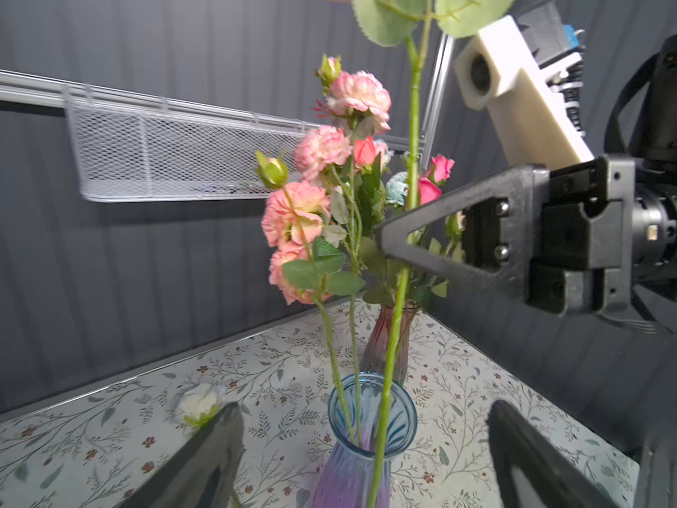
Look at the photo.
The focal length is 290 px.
For the next grasp on the pink rose near (x=323, y=149), shift left or shift right? Use a full sentence.
Aligning the TCP with the pink rose near (x=323, y=149) requires a shift to the left.
For the next grasp on the blue vase, shift left or shift right? Use a full sentence.
Aligning the TCP with the blue vase requires a shift to the left.
Move the end effector until it points at the pink bloom near (x=357, y=90) — how far in each direction, sideways and vertical in centimetres? Use a full sentence.
To center the pink bloom near (x=357, y=90) on the tool axis, the gripper moves 0.4 centimetres to the left and 9.7 centimetres up.
